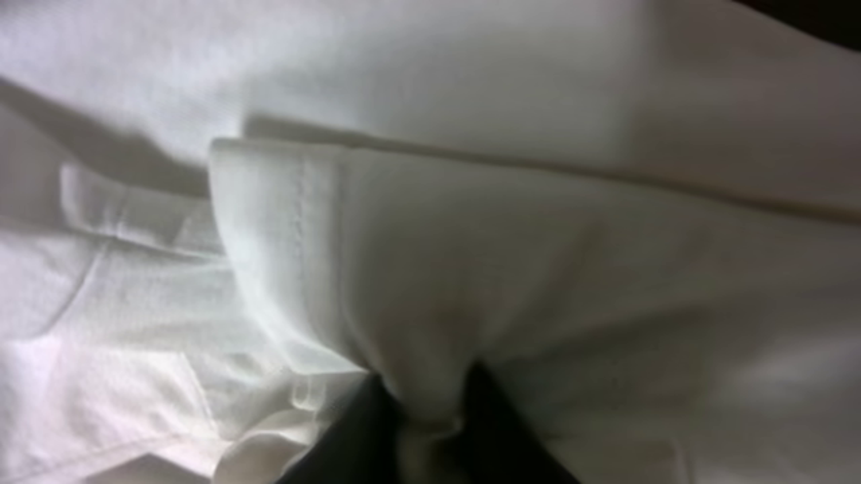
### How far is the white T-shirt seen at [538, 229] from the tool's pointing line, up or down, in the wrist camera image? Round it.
Up: 4 cm

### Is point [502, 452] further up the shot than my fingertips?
No

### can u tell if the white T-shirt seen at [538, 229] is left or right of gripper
Right

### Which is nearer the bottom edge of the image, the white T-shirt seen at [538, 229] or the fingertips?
The fingertips

